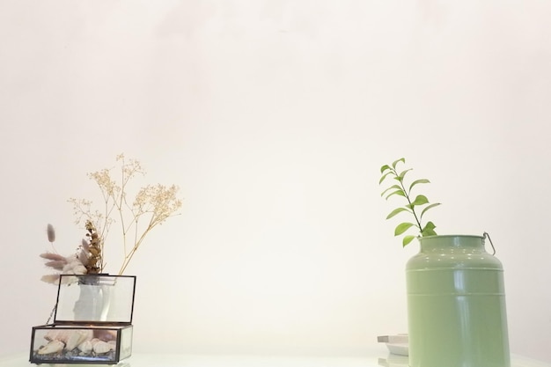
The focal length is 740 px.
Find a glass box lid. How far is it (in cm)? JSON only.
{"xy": [95, 299], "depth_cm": 124.4}
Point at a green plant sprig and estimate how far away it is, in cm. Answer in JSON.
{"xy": [410, 202], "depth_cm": 123.6}
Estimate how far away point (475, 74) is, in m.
1.694
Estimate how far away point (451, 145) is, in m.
1.652
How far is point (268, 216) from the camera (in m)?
1.634
